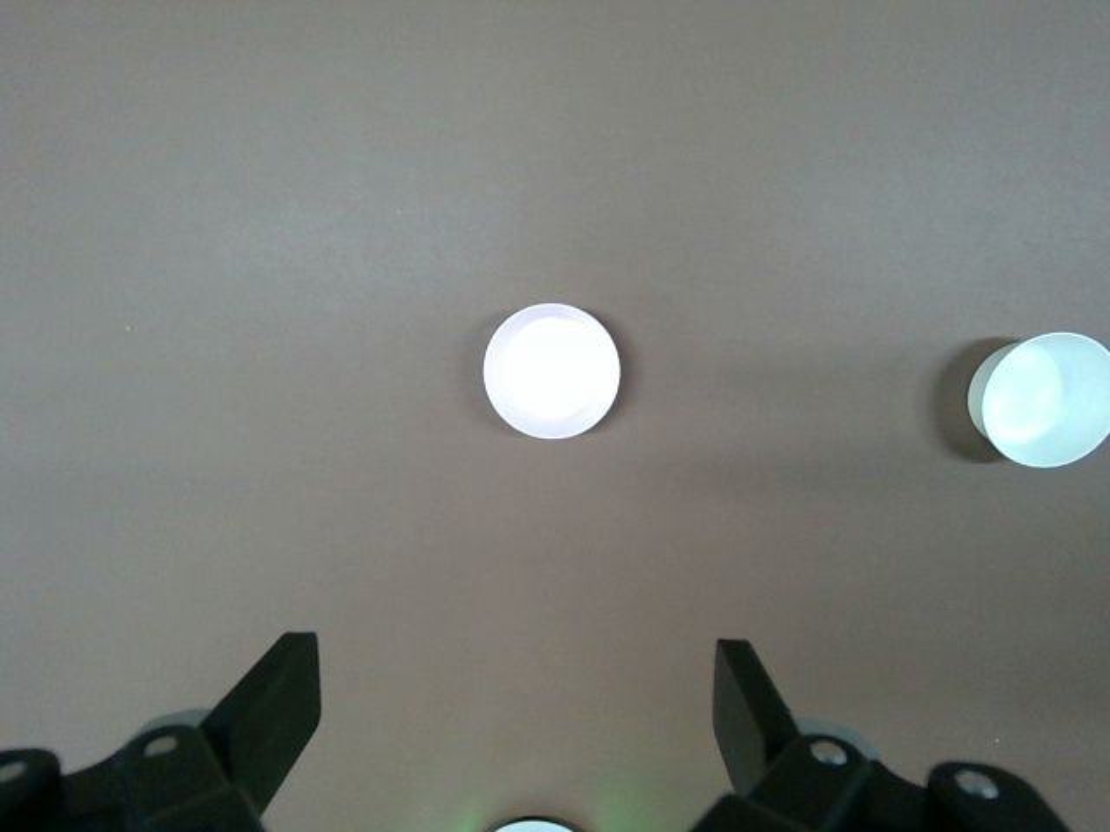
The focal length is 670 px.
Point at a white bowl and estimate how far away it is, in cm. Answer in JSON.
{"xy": [1039, 399], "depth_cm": 59.8}
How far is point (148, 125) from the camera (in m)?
0.607
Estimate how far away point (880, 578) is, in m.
0.653
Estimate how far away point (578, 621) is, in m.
0.671
